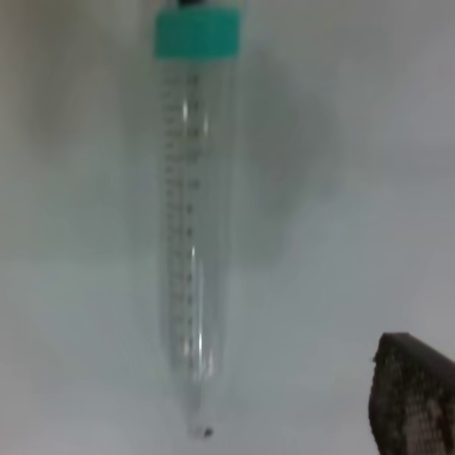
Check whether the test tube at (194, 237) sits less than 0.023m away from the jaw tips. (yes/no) No
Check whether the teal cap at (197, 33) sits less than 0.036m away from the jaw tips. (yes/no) No
